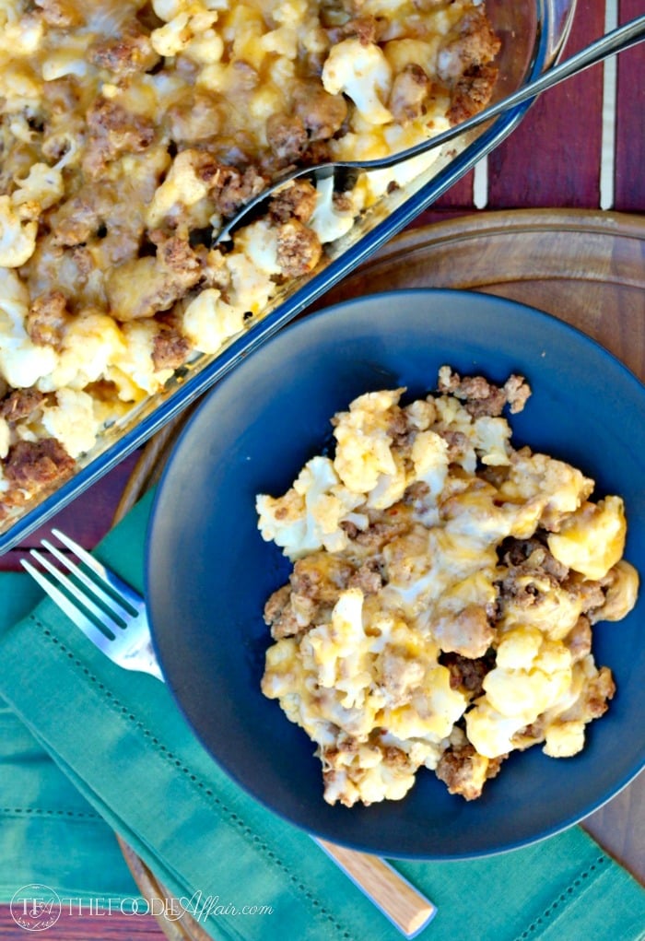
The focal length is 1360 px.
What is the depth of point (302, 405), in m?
0.487
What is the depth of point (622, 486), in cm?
47.3
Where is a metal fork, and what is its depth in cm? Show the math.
Position in the image: (98, 604)
Edges: (41, 540), (164, 681)
Span in pixels = √((164 − 41)² + (681 − 540)²) = 187 px
Actual span ≈ 6.9 cm
Depth = focal length × actual span / span in pixels = 1360 × 6.9 / 187 = 50.2 cm
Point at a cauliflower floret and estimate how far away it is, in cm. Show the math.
Position in the image: (308, 511)
Edges: (267, 541), (339, 484)
Span in pixels = √((339 − 267)² + (541 − 484)²) = 92 px
Actual span ≈ 3.2 cm
Depth = focal length × actual span / span in pixels = 1360 × 3.2 / 92 = 47.3 cm
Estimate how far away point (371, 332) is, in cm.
47.5
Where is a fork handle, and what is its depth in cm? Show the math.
Position in the image: (383, 888)
Edges: (315, 837), (428, 923)
Span in pixels = √((428 − 315)² + (923 − 837)²) = 142 px
Actual span ≈ 5.2 cm
Depth = focal length × actual span / span in pixels = 1360 × 5.2 / 142 = 49.8 cm
